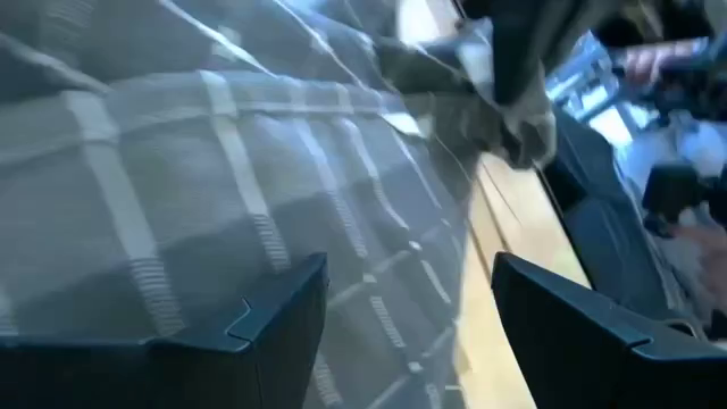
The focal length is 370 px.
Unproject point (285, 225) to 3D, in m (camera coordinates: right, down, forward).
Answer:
(-0.026, 0.006, 0.121)

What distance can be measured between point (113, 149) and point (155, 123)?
0.044 feet

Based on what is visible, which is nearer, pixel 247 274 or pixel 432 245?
pixel 247 274

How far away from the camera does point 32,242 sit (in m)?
0.080

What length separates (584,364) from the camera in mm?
66

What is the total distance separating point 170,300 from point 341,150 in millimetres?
85

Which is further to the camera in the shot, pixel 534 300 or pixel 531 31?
pixel 531 31

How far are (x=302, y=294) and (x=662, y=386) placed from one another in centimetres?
6.3

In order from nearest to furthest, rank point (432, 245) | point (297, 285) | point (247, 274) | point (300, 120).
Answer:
point (297, 285), point (247, 274), point (300, 120), point (432, 245)

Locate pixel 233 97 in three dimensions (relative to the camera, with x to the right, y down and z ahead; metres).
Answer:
(-0.043, -0.036, 0.119)

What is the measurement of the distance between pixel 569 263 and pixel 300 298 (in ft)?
0.983

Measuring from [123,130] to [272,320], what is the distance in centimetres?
7.0

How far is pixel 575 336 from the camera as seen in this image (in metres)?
0.068

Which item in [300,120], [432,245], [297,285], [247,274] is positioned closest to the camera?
[297,285]

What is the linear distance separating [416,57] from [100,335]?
18.3cm

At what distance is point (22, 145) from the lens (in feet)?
0.277

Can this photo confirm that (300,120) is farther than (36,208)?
Yes

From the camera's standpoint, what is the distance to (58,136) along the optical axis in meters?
0.089

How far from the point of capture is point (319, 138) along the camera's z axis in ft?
0.473

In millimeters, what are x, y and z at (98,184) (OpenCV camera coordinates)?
(-66, -6, 90)

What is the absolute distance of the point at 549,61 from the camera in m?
0.169

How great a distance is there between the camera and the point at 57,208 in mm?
84

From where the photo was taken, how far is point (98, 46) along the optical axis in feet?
0.335
